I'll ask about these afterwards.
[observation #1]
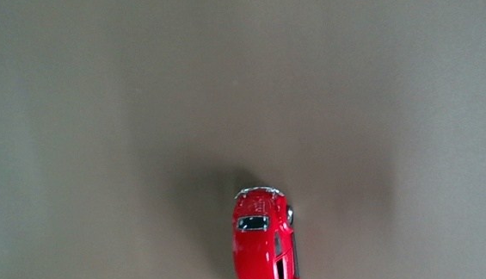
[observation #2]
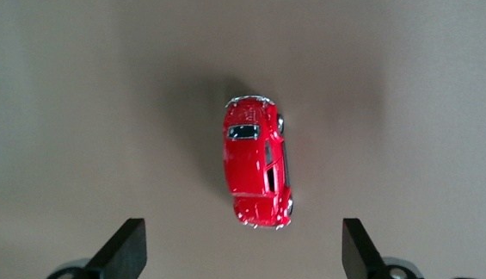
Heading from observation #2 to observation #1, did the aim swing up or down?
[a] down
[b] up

b

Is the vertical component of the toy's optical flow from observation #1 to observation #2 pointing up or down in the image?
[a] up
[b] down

a

